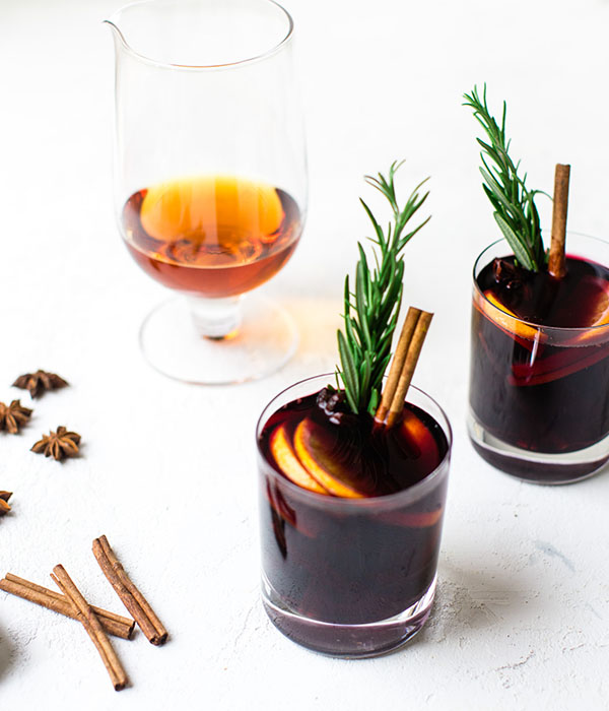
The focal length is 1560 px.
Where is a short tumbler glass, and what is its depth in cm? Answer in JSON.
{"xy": [349, 552], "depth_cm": 61.8}
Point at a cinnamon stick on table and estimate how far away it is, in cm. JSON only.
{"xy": [91, 627], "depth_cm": 67.1}
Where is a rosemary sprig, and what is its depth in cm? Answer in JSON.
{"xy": [375, 300], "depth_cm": 64.7}
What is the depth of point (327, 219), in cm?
94.4
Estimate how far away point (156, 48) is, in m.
0.819
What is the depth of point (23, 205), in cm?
95.9
